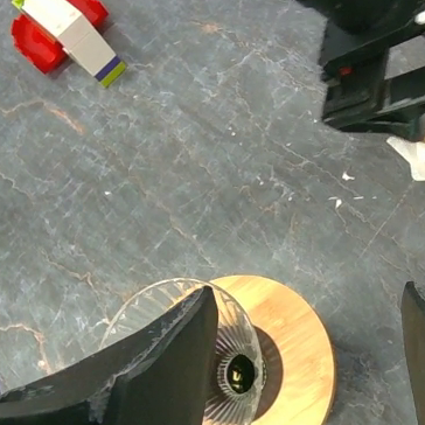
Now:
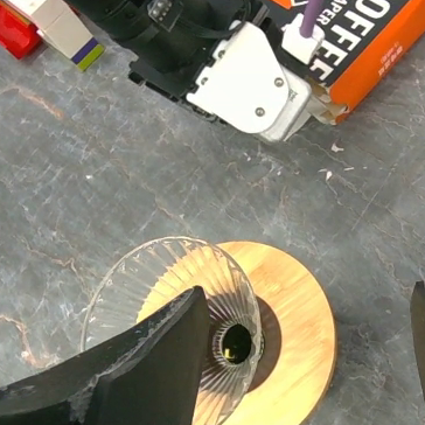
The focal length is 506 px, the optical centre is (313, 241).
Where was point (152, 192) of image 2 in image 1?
[167, 211]
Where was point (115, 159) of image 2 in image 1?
[132, 176]
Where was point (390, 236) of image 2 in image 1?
[395, 267]
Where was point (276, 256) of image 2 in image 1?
[281, 292]
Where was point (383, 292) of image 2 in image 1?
[386, 322]
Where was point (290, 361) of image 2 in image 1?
[290, 395]
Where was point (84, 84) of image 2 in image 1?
[106, 101]
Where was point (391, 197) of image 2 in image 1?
[398, 228]
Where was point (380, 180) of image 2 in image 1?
[388, 210]
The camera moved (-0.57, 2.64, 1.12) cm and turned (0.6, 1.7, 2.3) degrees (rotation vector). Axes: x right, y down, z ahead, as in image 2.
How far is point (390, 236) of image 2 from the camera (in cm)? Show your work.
In image 1: (395, 267)
Lens distortion: small
Corrected for the turn = (395, 267) rotated by (-0.6, -1.7, -2.3) degrees = (381, 269)
Shift in y = 269 − 236 = 33 px
Pixels from centre = 269 − 241 = 28 px
Depth = (focal length × move down − pixels from centre × move ahead) / shift = (506 × 2.64 − 28 × 1.12) / 33 = (1335.84 − 31.36) / 33 = 1304.48 / 33 = 39.5 cm
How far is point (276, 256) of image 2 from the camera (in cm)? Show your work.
In image 1: (281, 292)
Lens distortion: small
Corrected for the turn = (281, 292) rotated by (-0.6, -1.7, -2.3) degrees = (268, 299)
Shift in y = 299 − 256 = 43 px
Pixels from centre = 299 − 241 = 58 px
Depth = (focal length × move down − pixels from centre × move ahead) / shift = (506 × 2.64 − 58 × 1.12) / 43 = (1335.84 − 64.96) / 43 = 1270.88 / 43 = 29.6 cm
